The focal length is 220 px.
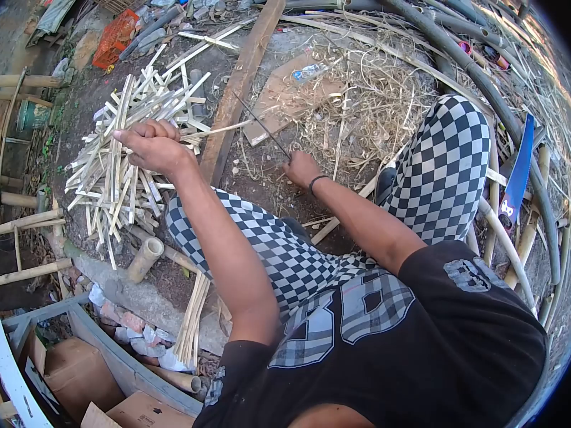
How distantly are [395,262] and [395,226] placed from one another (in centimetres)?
6.5

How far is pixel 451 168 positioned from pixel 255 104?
60.4 cm

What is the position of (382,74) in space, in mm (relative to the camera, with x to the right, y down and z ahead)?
(327, -448, 559)

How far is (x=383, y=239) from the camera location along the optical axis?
1.090 ft

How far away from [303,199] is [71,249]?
138.2 centimetres

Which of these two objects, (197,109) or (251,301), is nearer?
(251,301)

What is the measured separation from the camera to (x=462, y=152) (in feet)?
0.75

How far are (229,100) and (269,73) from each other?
0.599 feet

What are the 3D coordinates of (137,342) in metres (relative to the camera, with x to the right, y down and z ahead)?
(-0.700, 0.634, 0.746)

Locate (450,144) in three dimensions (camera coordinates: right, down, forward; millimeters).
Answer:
(241, -97, 240)

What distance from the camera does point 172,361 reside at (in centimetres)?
71.2

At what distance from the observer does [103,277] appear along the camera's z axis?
770 millimetres

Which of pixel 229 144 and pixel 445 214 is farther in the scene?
pixel 229 144

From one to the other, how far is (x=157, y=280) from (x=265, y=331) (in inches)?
27.10

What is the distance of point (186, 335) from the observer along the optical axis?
646mm

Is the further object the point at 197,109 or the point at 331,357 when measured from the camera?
the point at 197,109

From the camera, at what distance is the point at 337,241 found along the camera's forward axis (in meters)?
0.66

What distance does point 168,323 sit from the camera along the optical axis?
684 mm

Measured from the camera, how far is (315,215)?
66.0 cm

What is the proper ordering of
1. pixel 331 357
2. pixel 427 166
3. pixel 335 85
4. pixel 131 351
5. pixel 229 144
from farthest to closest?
pixel 131 351, pixel 229 144, pixel 335 85, pixel 427 166, pixel 331 357

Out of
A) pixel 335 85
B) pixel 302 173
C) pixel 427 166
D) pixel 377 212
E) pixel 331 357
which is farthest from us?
pixel 335 85

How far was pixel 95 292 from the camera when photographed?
2.416 ft

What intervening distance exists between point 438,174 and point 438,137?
5.5 centimetres
